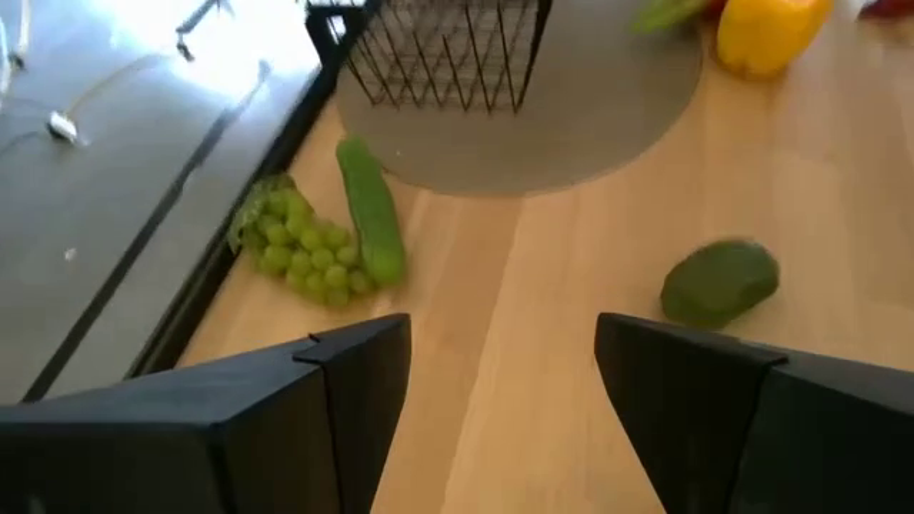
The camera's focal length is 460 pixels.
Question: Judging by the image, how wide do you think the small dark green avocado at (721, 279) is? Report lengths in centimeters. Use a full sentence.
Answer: The small dark green avocado at (721, 279) is roughly 4.9 centimetres across.

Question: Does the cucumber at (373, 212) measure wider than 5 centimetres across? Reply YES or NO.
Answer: NO.

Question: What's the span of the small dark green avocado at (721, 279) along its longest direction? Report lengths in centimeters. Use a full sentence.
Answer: Measured along its longest side, the small dark green avocado at (721, 279) is about 7.3 centimetres.

